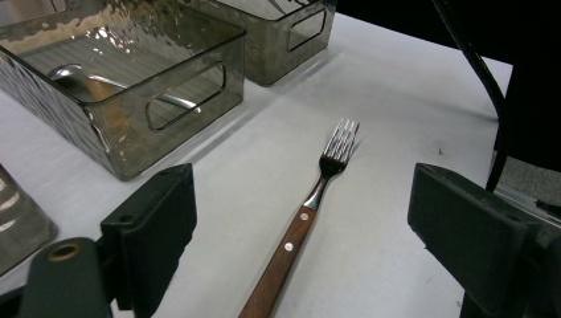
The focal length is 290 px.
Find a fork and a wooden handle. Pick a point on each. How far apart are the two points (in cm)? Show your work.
Fork: pixel (304, 221), depth ≈ 20.7 cm
Wooden handle: pixel (262, 301), depth ≈ 16.8 cm
Difference in the image plane ≈ 4.7 cm
Depth difference = 20.7 - 16.8 = 3.9 cm
Distance = sqrt(difference in the image plane^2 + depth difference^2) = sqrt(4.7^2 + 3.9^2) = 6.1 cm
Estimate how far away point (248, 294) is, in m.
0.179
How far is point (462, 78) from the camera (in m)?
0.393
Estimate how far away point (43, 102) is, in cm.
22.6
